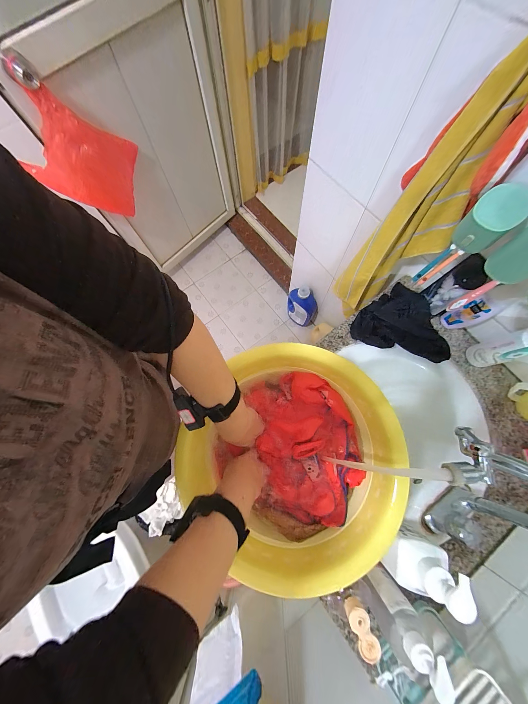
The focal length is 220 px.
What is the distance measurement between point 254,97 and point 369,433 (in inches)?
67.93

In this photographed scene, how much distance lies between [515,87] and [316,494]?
678mm

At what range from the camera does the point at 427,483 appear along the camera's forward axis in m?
0.518

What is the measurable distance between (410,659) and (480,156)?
2.450 feet

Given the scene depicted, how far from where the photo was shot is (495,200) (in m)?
0.310

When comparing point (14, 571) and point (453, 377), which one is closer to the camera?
point (14, 571)

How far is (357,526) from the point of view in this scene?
37.7cm

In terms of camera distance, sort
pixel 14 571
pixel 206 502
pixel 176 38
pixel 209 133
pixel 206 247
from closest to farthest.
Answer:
pixel 14 571 < pixel 206 502 < pixel 176 38 < pixel 209 133 < pixel 206 247

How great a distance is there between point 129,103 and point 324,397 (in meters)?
1.261

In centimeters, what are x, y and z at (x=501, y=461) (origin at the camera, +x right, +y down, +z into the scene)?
(30.9, 14.2, 28.9)

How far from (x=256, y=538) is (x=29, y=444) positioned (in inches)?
15.77

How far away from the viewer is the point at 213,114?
1070 mm

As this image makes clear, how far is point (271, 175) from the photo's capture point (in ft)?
5.376

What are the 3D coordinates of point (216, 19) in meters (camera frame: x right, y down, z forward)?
(-0.172, -1.206, 0.808)

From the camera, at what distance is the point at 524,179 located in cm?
29.8

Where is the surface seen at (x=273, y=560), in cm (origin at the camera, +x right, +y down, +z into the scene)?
(1.6, 33.8, 36.0)

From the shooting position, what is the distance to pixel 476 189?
1.124ft

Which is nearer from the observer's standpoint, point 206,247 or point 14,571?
point 14,571

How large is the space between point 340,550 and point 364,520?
6.0 cm

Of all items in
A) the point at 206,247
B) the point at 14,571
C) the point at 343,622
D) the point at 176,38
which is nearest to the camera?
the point at 14,571

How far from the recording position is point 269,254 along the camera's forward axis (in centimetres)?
155.2

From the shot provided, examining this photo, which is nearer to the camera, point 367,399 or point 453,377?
point 367,399

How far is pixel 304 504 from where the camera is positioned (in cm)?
41.9
